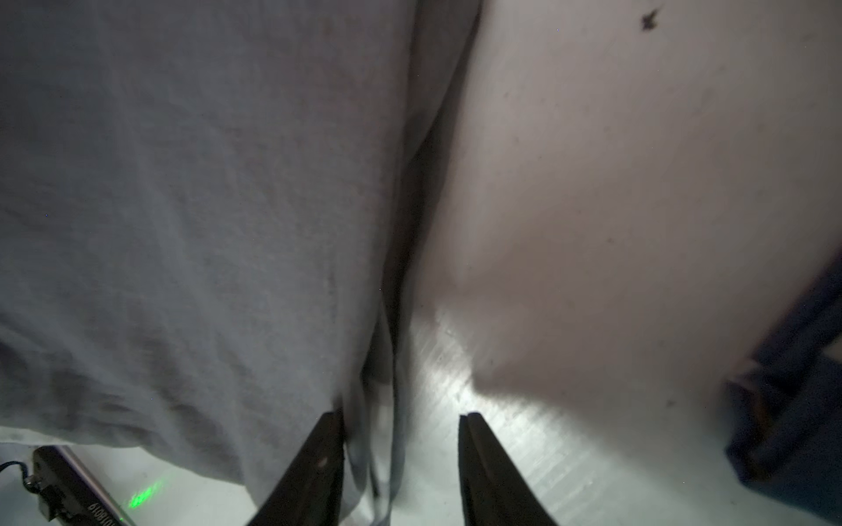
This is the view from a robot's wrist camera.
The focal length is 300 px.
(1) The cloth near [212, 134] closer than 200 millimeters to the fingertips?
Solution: Yes
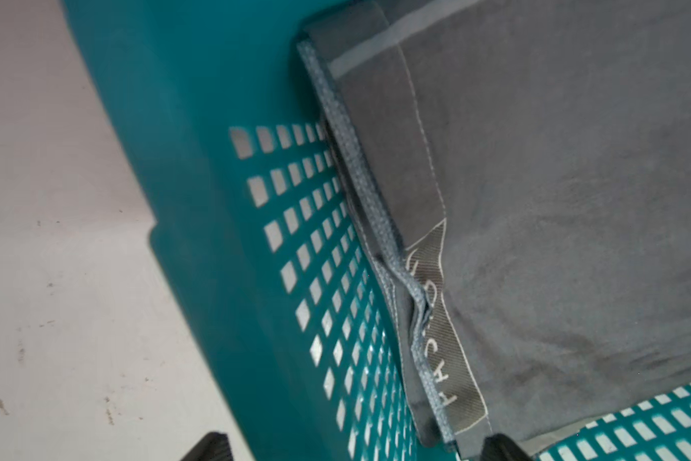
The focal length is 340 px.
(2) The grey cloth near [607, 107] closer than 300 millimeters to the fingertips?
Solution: Yes
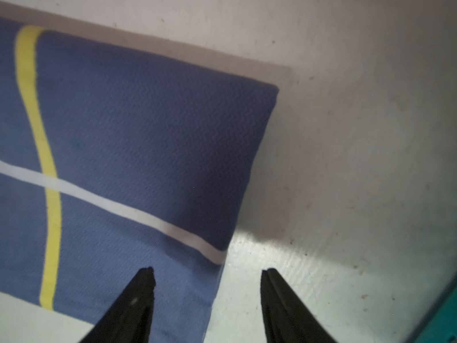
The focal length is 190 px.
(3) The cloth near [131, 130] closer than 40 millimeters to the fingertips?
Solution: No
